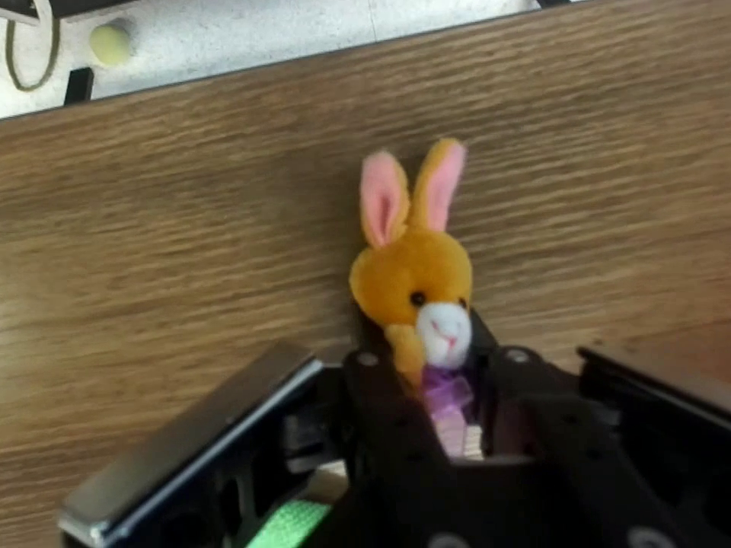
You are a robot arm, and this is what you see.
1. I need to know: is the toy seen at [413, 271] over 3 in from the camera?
Yes.
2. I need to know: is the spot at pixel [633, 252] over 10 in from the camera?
No.
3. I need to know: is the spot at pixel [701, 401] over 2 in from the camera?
Yes.
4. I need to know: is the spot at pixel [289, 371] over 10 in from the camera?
No.
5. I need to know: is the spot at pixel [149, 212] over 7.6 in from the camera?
No.
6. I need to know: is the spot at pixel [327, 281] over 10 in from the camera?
No.
